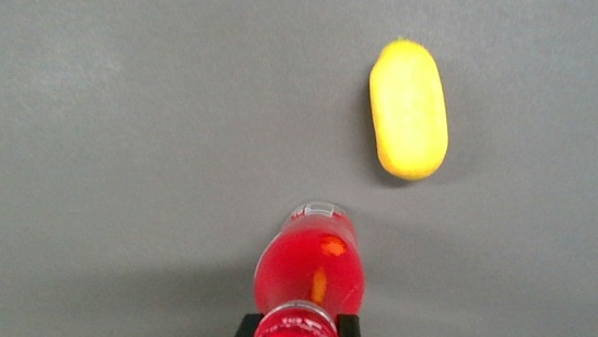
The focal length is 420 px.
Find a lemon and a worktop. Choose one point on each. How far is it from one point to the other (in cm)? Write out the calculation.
Lemon: at (410, 125), depth: about 25.7 cm
Worktop: at (130, 95), depth: about 29.8 cm
Offset across the image: about 19.2 cm
Depth offset = 29.8 - 25.7 = 4.1 cm
Distance = sqrt(offset across the image^2 + depth offset^2) = sqrt(19.2^2 + 4.1^2) = 19.6 cm
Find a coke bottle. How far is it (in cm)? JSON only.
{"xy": [306, 304], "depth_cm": 12.9}
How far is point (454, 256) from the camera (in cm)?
30.6
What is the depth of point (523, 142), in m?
0.297
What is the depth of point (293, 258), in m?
0.168
